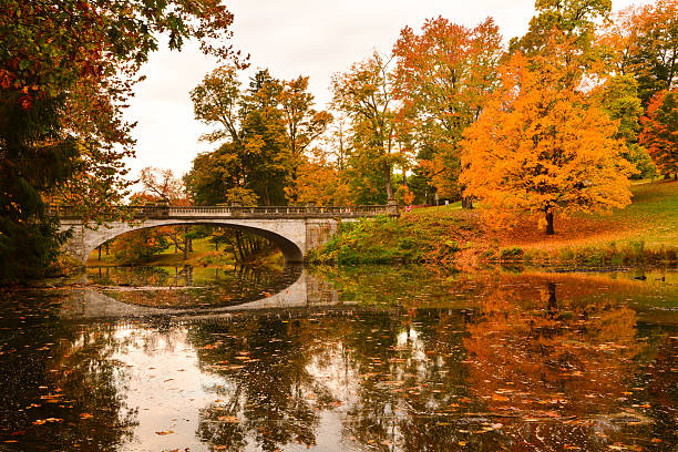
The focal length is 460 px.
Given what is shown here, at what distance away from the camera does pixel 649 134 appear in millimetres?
36625

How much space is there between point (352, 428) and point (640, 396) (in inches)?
107

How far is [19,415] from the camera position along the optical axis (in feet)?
13.0

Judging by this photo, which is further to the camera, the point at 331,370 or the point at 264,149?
the point at 264,149

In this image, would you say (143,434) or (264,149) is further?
(264,149)

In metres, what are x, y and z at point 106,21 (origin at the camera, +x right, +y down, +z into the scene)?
(-2.78, -2.45, 5.45)

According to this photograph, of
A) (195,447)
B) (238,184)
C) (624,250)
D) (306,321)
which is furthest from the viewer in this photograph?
(238,184)

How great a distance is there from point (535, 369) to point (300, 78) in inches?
1464

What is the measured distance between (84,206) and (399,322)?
831 centimetres

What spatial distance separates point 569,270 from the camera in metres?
18.3

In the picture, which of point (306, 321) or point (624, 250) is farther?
point (624, 250)

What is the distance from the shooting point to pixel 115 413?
13.3 ft

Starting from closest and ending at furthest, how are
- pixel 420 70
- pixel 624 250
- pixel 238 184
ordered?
pixel 624 250, pixel 420 70, pixel 238 184

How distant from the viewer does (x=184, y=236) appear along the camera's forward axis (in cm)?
5172

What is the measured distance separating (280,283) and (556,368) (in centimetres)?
1477

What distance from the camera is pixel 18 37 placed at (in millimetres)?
5754

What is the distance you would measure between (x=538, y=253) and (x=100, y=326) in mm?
20068

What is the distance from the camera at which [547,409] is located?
12.8 ft

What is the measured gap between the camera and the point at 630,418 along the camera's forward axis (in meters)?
3.70

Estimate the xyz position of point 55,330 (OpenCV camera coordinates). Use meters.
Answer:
(-5.05, 1.87, 8.12)

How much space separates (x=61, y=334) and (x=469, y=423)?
7.15 m

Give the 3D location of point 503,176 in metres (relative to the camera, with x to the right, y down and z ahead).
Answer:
(9.39, -2.81, 25.97)

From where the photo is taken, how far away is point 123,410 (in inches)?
163
